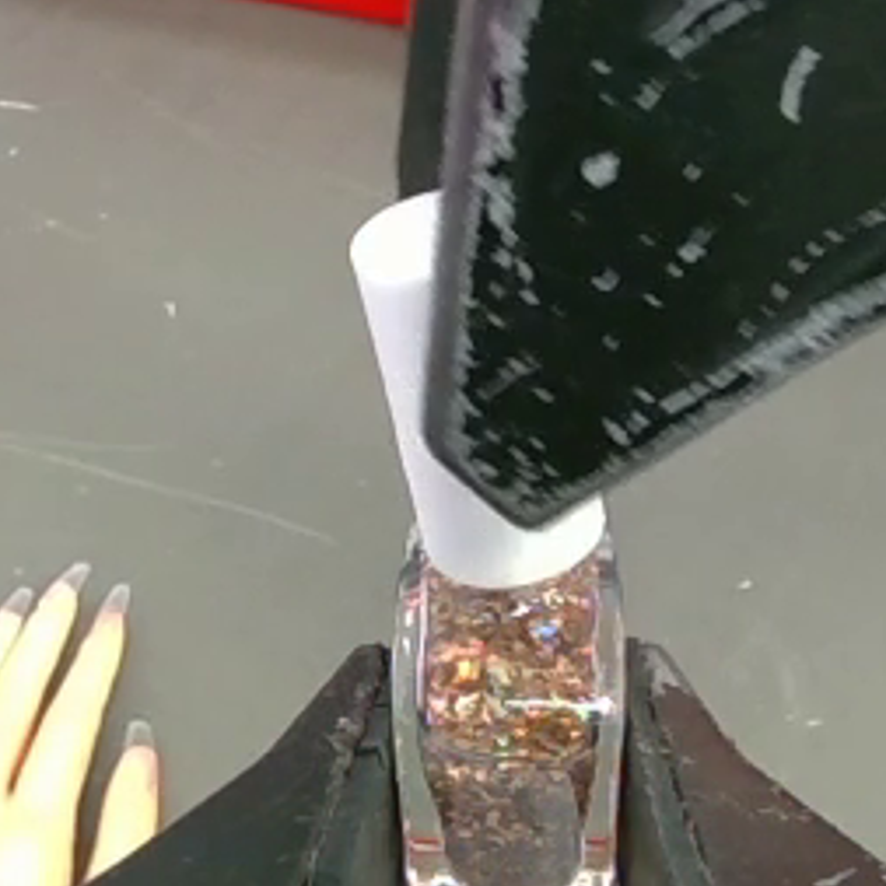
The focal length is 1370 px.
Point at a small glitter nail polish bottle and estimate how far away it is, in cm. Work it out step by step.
Location: (506, 621)
Opposite edges: (400, 575), (610, 557)
Size in the image = √((610 - 400)² + (575 - 557)²) = 211 px
True size ≈ 1.8 cm
Distance = focal length · true size / size in the image = 1370 · 1.8 / 211 = 11.7 cm
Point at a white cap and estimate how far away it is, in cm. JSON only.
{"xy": [474, 544], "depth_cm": 11.3}
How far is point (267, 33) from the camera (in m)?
0.593
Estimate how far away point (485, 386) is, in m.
0.090
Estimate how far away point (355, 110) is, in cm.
57.3
